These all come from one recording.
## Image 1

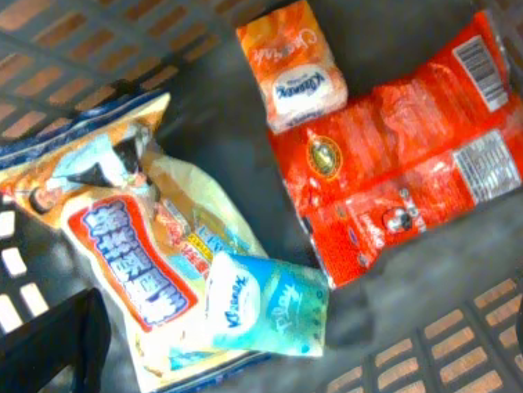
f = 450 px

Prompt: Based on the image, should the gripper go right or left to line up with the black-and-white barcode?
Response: right

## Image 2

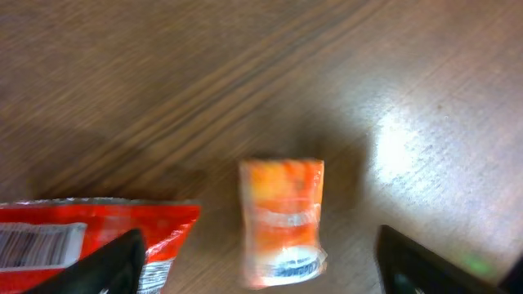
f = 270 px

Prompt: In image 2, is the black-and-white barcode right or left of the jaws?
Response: left

